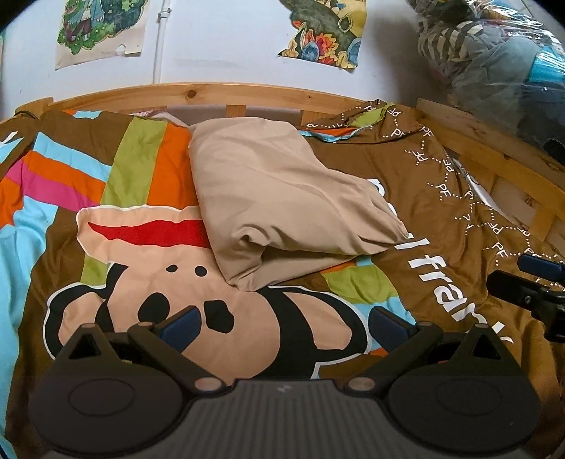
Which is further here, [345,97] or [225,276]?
[345,97]

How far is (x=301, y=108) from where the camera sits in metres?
0.580

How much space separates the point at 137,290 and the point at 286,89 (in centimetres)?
53.8

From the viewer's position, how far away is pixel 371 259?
1.177 feet

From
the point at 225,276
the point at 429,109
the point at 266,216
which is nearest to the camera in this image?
the point at 266,216

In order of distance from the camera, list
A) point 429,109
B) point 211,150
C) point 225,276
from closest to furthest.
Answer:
1. point 225,276
2. point 211,150
3. point 429,109

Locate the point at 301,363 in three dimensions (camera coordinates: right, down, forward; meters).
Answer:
(0.014, 0.104, 0.212)

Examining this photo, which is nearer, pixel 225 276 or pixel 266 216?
pixel 266 216

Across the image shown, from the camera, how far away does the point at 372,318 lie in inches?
5.22

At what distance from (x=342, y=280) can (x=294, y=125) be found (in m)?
0.458

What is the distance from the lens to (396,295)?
305 millimetres

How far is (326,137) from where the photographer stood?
22.52 inches

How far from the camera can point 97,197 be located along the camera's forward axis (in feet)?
0.994

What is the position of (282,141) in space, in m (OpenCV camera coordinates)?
(-0.005, -0.160, 0.385)

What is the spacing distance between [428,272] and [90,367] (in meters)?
0.389

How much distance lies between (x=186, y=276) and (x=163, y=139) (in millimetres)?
309

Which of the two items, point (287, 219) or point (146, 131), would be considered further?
point (146, 131)

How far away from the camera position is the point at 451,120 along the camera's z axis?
22.22 inches

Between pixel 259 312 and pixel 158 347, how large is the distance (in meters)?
0.185

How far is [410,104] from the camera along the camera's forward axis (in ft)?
2.345

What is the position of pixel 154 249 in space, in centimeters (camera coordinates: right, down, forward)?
(-16.4, 0.6, 30.0)

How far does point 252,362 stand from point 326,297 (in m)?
0.117

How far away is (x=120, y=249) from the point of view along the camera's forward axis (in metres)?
0.282
